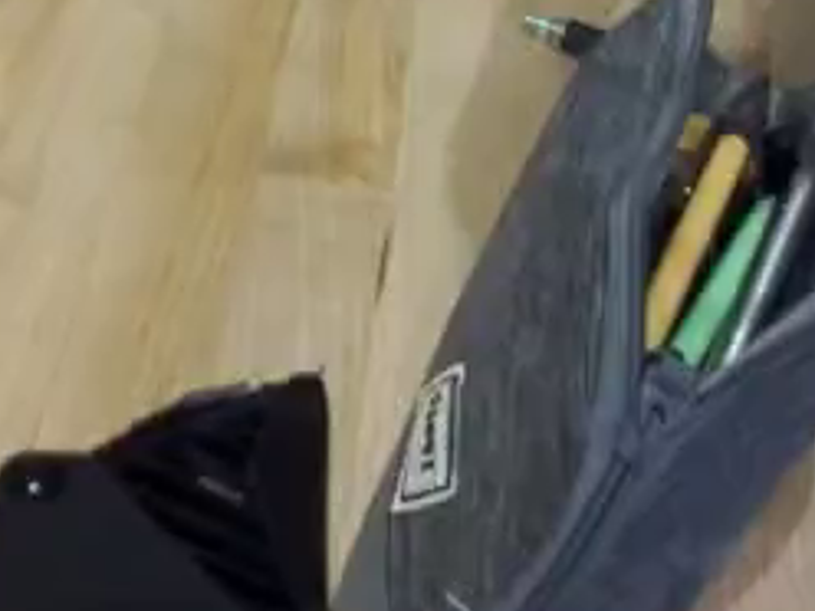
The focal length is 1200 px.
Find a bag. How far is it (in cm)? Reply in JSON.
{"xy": [593, 458], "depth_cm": 25.2}
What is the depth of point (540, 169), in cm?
31.0
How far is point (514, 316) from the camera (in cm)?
28.9
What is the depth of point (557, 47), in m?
0.451
